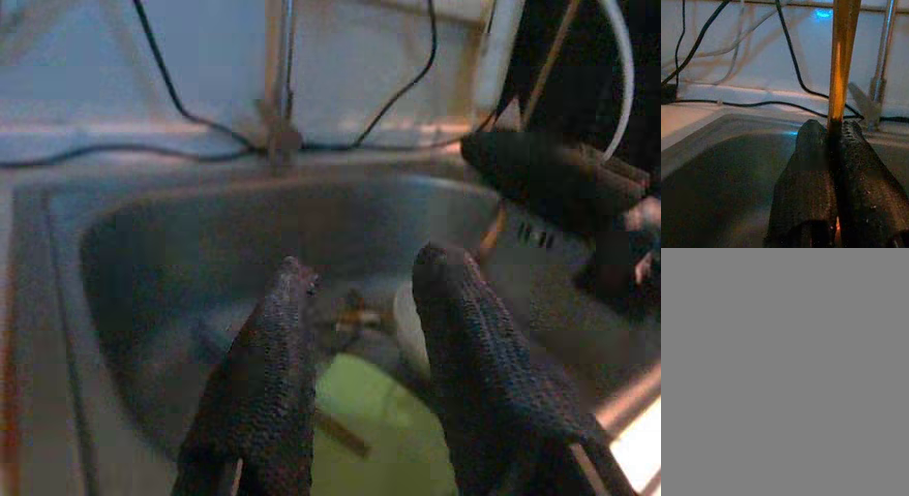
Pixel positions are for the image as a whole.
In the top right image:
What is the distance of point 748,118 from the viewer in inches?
17.03

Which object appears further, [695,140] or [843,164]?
[695,140]

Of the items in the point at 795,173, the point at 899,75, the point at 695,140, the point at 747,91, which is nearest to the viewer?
the point at 795,173

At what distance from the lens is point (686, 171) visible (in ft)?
0.978

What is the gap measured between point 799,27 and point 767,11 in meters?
0.064

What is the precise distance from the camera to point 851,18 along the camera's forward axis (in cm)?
6.5

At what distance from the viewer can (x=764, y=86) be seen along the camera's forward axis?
48.7cm

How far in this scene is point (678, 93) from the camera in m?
0.508

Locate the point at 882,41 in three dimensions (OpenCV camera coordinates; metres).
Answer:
(0.154, -0.131, 0.362)

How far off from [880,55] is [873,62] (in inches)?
1.66

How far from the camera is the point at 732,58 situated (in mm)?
476

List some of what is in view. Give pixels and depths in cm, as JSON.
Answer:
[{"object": "thin orange-brown chopstick", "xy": [842, 45], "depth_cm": 6.8}]

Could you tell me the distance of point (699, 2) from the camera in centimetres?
44.3

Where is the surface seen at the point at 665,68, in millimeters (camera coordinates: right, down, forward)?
(-240, -114, 506)

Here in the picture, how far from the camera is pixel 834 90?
0.256ft

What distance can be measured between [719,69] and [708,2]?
121 millimetres

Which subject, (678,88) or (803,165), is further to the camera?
(678,88)

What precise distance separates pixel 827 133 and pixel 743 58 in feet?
1.380
